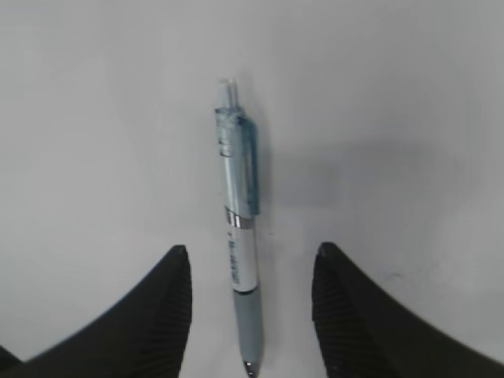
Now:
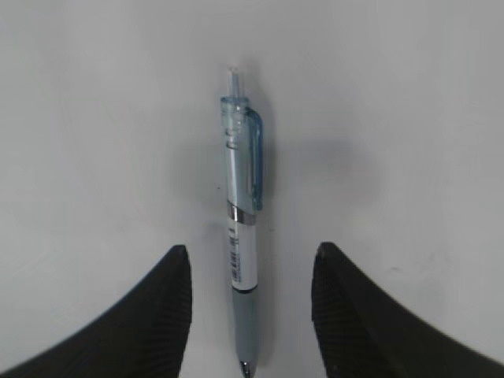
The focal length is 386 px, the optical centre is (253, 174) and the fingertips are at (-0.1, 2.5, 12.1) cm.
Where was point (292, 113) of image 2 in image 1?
[285, 121]
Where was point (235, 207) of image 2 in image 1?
[232, 212]
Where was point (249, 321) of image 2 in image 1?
[248, 322]
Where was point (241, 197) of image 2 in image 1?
[237, 202]
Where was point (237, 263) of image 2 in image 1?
[235, 265]
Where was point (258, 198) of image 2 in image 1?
[254, 204]
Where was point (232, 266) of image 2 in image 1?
[231, 268]
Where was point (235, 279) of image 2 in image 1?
[234, 281]
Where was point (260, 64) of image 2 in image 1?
[253, 74]
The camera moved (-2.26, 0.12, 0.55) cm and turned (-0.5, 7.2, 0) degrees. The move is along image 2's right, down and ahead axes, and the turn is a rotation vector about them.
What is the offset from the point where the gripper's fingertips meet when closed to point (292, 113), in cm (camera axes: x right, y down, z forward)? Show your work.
In image 1: (285, 121)
Lens distortion: small
With the camera's turn undone = (285, 121) rotated by (0.5, -7.2, 0) degrees = (236, 118)
Parallax in x = 236 − 292 = -56 px
Pixels from centre = 236 − 253 = -17 px
Depth = (focal length × move right − pixels from centre × move ahead) ÷ parallax = (386 × (-2.26) − (-17) × 0.55) ÷ (-56) = (-872.36 − (-9.35)) ÷ (-56) = -863.01 ÷ (-56) = 15.4 cm
Right of the camera = (x − centre x) × depth ÷ focal length = (292 − 253) × 15.4 ÷ 386 = 1.6 cm
Down from the camera = (y − centre y) × depth ÷ focal length = (113 − 174) × 15.4 ÷ 386 = -2.4 cm
From the fingertips = (right, down, depth) − fingertips = (1.6, -2.4, 15.4) − (-0.1, 2.5, 12.1) = (1.7, -4.9, 3.3) cm
If I closed now, would that point be between the fingertips? no
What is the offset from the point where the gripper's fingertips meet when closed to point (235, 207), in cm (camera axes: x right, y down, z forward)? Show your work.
In image 1: (232, 212)
Lens distortion: small
With the camera's turn undone = (232, 212) rotated by (0.5, -7.2, 0) degrees = (183, 209)
Parallax in x = 183 − 235 = -52 px
Pixels from centre = 183 − 253 = -70 px
Depth = (focal length × move right − pixels from centre × move ahead) ÷ parallax = (386 × (-2.26) − (-70) × 0.55) ÷ (-52) = (-872.36 − (-38.5)) ÷ (-52) = -833.86 ÷ (-52) = 16.0 cm
Right of the camera = (x − centre x) × depth ÷ focal length = (235 − 253) × 16.0 ÷ 386 = -0.7 cm
Down from the camera = (y − centre y) × depth ÷ focal length = (207 − 174) × 16.0 ÷ 386 = 1.4 cm
From the fingertips = (right, down, depth) − fingertips = (-0.7, 1.4, 16.0) − (-0.1, 2.5, 12.1) = (-0.6, -1.1, 3.9) cm
If I closed now, would that point be between the fingertips? no
